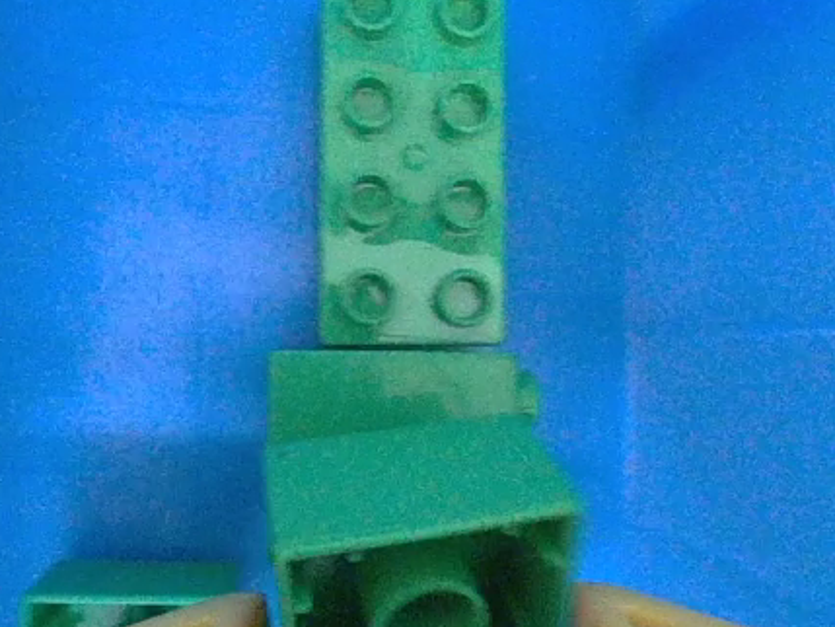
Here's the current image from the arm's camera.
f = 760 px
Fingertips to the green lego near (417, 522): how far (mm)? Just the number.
25
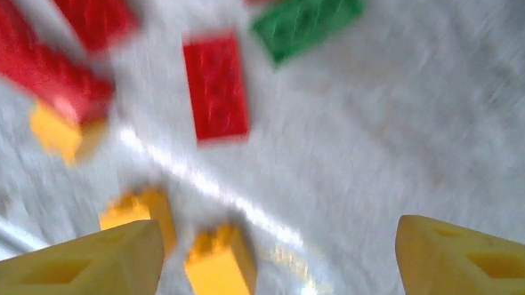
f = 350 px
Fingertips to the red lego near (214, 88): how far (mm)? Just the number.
129
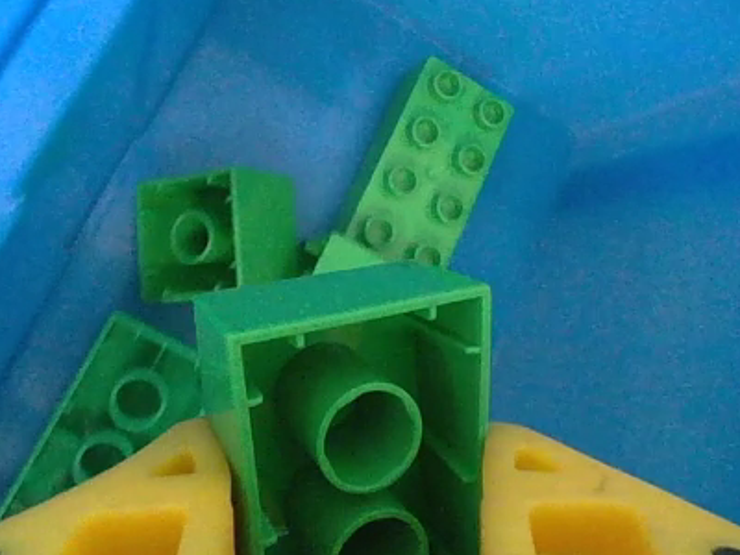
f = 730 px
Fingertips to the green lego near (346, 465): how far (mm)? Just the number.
9
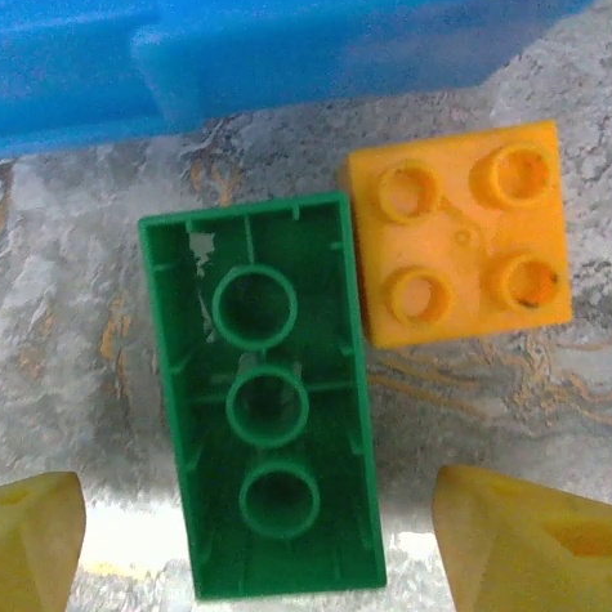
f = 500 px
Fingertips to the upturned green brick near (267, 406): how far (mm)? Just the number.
16
